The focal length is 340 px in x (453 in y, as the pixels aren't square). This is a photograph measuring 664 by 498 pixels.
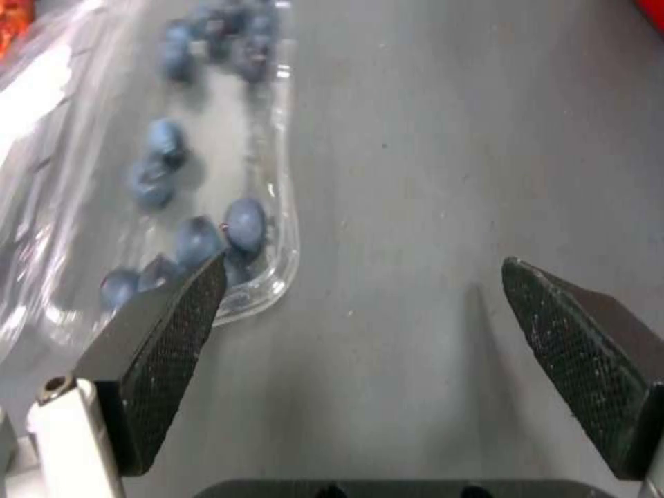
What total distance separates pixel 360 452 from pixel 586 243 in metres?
0.11

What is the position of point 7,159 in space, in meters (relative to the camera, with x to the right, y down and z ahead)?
(-0.214, -0.045, 0.218)

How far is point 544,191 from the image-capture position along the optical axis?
15.0 centimetres

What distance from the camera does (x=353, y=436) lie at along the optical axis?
118mm

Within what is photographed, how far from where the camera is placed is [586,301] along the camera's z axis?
8.7 cm

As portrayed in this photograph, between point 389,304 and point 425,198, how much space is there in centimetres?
4.5

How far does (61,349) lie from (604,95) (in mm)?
280

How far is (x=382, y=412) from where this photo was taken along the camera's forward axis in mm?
120

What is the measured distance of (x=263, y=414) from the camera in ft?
0.41

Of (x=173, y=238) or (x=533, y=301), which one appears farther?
(x=173, y=238)

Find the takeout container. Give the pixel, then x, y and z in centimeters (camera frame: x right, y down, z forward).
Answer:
[207, 173], at (-7.1, -3.2, 18.8)

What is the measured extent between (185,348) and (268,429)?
4.4cm

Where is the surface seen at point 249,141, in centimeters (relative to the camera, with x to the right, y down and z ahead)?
(-4.9, -4.7, 19.3)

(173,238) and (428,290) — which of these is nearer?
(428,290)

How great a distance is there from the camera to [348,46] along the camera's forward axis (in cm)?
21.9

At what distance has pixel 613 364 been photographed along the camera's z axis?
0.235ft

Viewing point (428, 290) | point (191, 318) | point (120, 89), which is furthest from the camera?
point (120, 89)

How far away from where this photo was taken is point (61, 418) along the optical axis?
6.2cm
